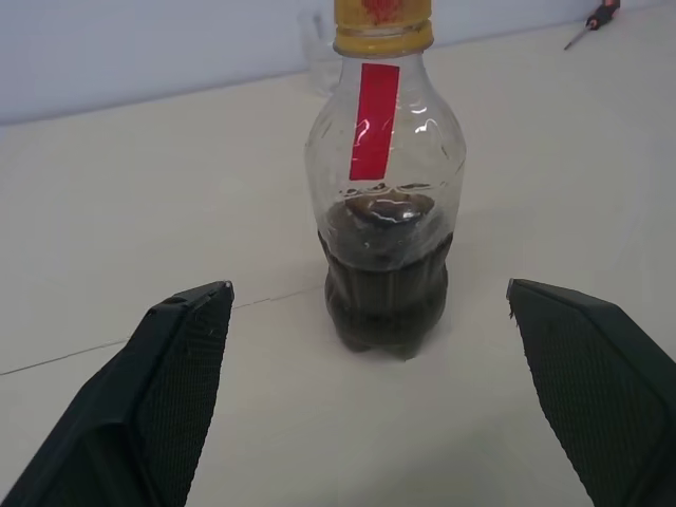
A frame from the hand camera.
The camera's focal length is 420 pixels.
- What's the distance to the spot at pixel (425, 294) from the camera position, in millimeters?
- 189 mm.
- depth from camera for the spot at pixel (391, 255)
(Unit: millimeters)
- 166 mm.
- What's the camera's distance to the spot at pixel (386, 370), in millimeters?
- 200 mm.
- Kindly provide the distance between the spot at pixel (391, 255) and the spot at pixel (645, 363). (Unit: millimeters)
- 108 mm.
- Of the two, the spot at pixel (392, 305) and the spot at pixel (211, 352), which is closest to the camera?
- The spot at pixel (211, 352).
- in the picture how much farther away the spot at pixel (368, 166) is than the spot at pixel (645, 363)
(Unit: millimeters)
- 85 mm.
- Distance, the spot at pixel (425, 294) to the spot at pixel (211, 352), in millimeters?
- 122 mm.
